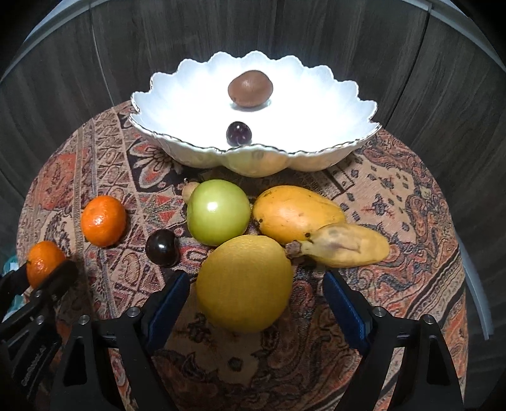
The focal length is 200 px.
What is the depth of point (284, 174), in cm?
19.2
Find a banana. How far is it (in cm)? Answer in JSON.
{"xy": [342, 247], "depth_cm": 10.8}
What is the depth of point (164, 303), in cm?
7.9
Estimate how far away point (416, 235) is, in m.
0.153
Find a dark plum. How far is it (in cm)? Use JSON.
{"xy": [239, 133], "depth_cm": 18.6}
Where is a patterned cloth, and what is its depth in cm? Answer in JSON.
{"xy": [411, 196], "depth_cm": 18.5}
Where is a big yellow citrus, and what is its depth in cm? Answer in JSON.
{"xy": [244, 283], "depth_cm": 8.9}
